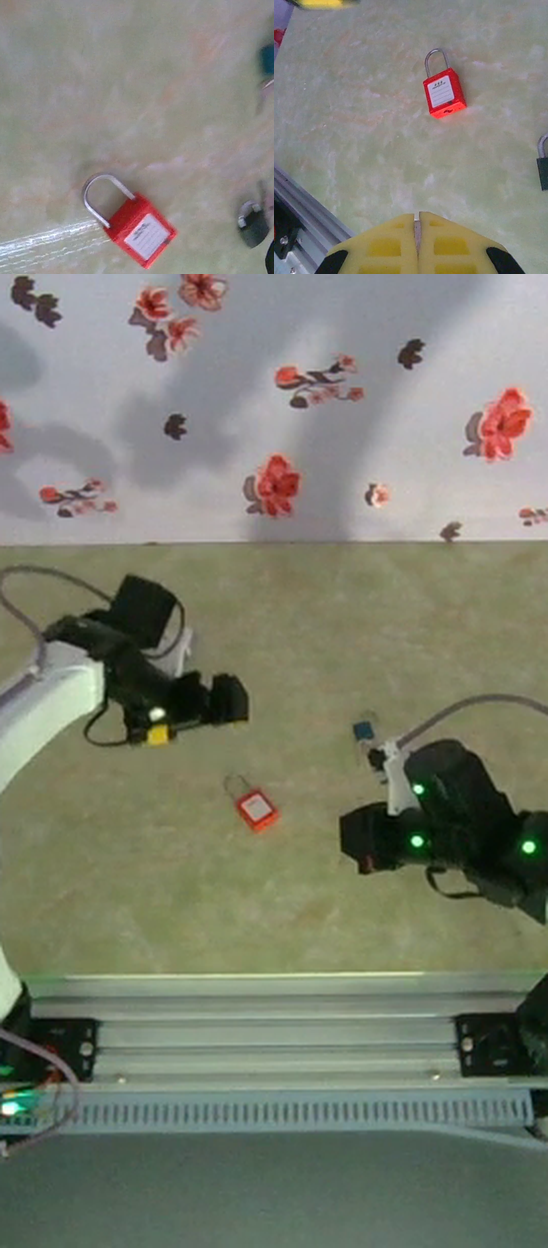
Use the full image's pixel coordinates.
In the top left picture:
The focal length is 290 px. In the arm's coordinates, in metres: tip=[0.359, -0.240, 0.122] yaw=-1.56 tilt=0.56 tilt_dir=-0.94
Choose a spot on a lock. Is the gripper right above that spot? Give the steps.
Lock: at (141, 230)
Where the gripper would land: (52, 157)
Offset right in the picture: about 0.058 m
Offset up in the picture: about -0.058 m
Picture right, in the arm's axes = (cos(yaw), sin(yaw)) = (cos(-1.56), sin(-1.56)) = (0.011, -1.000)
Picture up, in the arm's axes = (-sin(yaw), cos(yaw)) = (1.000, 0.011)
Move = offset right * picture right + offset up * picture up = 0.058 * (0.011, -1.000) + (-0.058) * (1.000, 0.011) = (-0.057, -0.059) m
Goal = tip + move = (0.359, -0.240) + (-0.057, -0.059) = (0.302, -0.299) m
Length of the move = sqrt((-0.057)^2 + (-0.059)^2) = 0.082 m
Lined up (within 0.02 m)? 0.082 >= 0.02, so no
